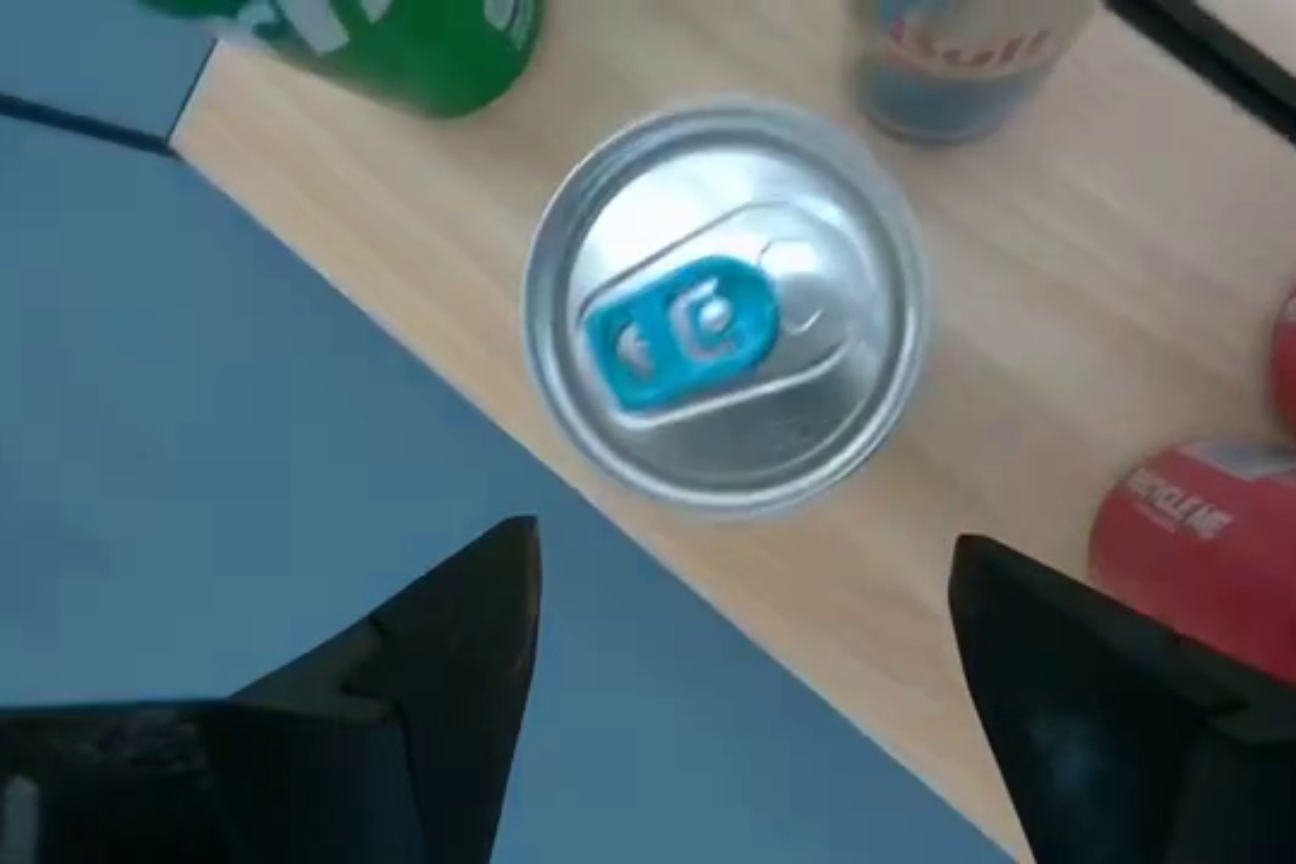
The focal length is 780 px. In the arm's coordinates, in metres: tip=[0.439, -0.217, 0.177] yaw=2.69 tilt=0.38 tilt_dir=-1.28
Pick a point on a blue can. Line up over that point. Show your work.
Blue can: at (958, 56)
Going straight down, the gripper lands at: (839, 447)
Gap right in the image ≈ 0.028 m
Gap up in the image ≈ 0.082 m
Image right, in the arm's axes = (cos(yaw), sin(yaw)) = (cos(2.69), sin(2.69)) = (-0.900, 0.436)
Image up, in the arm's axes = (-sin(yaw), cos(yaw)) = (-0.436, -0.900)
Move = gap right × image right + gap up × image up = 0.028 × (-0.900, 0.436) + 0.082 × (-0.436, -0.900) = (-0.061, -0.062) m
Target = tip + move = (0.439, -0.217) + (-0.061, -0.062) = (0.378, -0.279) m
Distance to move = √((-0.061)² + (-0.062)²) = 0.087 m
Lined up to begin with (within 0.02 m)? 0.087 ≥ 0.02, so no
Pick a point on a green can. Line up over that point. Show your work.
Green can: at (430, 56)
Going straight down, the gripper lands at: (839, 447)
Gap right in the image ≈ -0.094 m
Gap up in the image ≈ 0.104 m
Image right, in the arm's axes = (cos(yaw), sin(yaw)) = (cos(2.69), sin(2.69)) = (-0.900, 0.436)
Image up, in the arm's axes = (-sin(yaw), cos(yaw)) = (-0.436, -0.900)
Move = gap right × image right + gap up × image up = -0.094 × (-0.900, 0.436) + 0.104 × (-0.436, -0.900) = (0.039, -0.135) m
Target = tip + move = (0.439, -0.217) + (0.039, -0.135) = (0.478, -0.352) m
Distance to move = √(0.039² + (-0.135)²) = 0.141 m
Lined up to begin with (within 0.02 m)? 0.141 ≥ 0.02, so no
